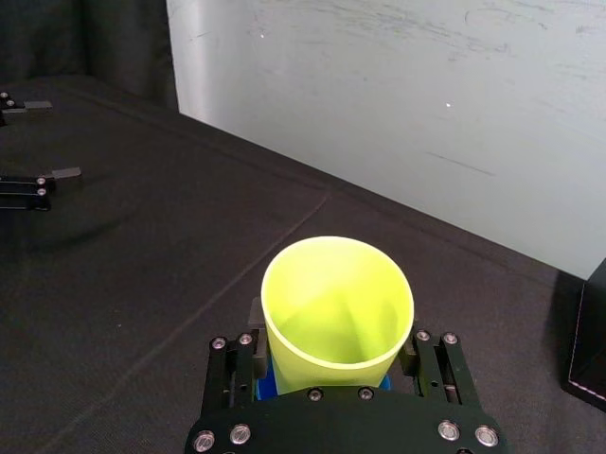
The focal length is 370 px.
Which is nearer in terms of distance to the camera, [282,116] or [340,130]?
[340,130]

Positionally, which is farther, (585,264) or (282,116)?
(282,116)

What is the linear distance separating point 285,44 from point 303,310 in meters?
0.683

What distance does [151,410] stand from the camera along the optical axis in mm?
237

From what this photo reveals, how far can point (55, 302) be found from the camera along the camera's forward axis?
29.4 centimetres

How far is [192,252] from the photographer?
0.352m

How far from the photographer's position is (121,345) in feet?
0.885

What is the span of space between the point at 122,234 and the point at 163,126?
0.824ft

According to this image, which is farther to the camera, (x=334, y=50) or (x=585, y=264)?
(x=334, y=50)

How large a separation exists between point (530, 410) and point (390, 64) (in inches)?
21.85

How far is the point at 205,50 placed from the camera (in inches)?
34.11

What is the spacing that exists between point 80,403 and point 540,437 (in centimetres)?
30.1

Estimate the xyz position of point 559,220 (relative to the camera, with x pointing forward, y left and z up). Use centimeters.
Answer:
(59.3, -40.5, 1.9)

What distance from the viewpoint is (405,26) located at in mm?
589

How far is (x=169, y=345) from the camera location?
0.274 metres

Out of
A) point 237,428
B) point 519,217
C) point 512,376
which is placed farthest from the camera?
point 519,217

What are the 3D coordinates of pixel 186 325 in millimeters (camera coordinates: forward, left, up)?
(289, 94, -72)

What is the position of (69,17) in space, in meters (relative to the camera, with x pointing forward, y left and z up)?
(0.640, 0.411, 0.374)

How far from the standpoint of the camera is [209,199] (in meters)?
0.420

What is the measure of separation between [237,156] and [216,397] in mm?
402

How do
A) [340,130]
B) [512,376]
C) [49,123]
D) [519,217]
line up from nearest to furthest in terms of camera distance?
[512,376] → [49,123] → [519,217] → [340,130]

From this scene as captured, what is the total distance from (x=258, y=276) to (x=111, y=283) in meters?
0.125

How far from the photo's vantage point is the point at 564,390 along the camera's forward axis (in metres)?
0.272
